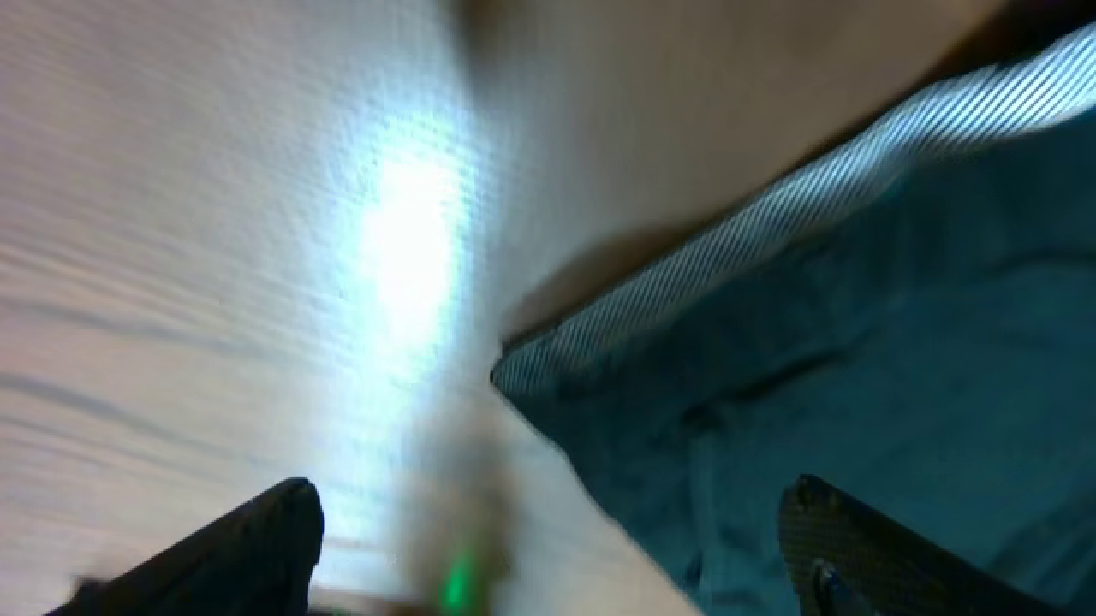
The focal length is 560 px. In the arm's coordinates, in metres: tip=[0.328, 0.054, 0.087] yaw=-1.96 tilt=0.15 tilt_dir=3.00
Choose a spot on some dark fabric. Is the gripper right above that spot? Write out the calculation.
Dark fabric: pixel (881, 367)
Spot straight below the gripper: (540, 241)
Error right in the picture ≈ 0.120 m
Error up in the picture ≈ -0.044 m
Picture right, in the arm's axes = (cos(yaw), sin(yaw)) = (cos(-1.96), sin(-1.96)) = (-0.379, -0.925)
Picture up, in the arm's axes = (-sin(yaw), cos(yaw)) = (0.925, -0.379)
Move = error right × picture right + error up × picture up = 0.120 × (-0.379, -0.925) + (-0.044) × (0.925, -0.379) = (-0.086, -0.094) m
Target = tip + move = (0.328, 0.054) + (-0.086, -0.094) = (0.242, -0.040) m
Length of the move = √((-0.086)² + (-0.094)²) = 0.127 m
Lined up (within 0.02 m)? 0.127 ≥ 0.02, so no
